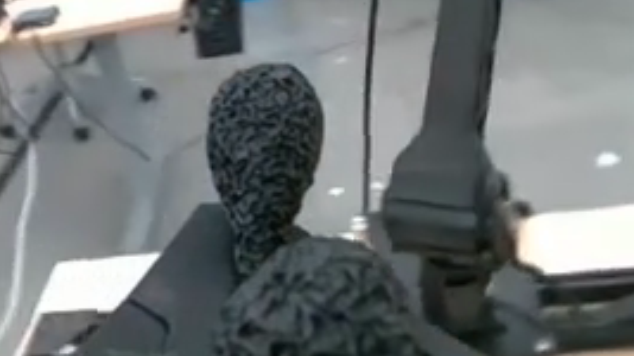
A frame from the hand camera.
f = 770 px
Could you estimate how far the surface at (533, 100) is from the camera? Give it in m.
It's about 2.934 m away.
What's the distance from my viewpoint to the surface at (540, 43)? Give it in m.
I'd estimate 3.355 m.
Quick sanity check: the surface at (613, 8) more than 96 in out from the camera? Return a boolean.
True
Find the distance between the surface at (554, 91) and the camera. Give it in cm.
I'd say 299.0 cm.
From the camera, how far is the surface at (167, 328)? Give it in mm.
The depth is 70 mm.
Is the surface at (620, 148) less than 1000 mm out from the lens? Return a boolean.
False
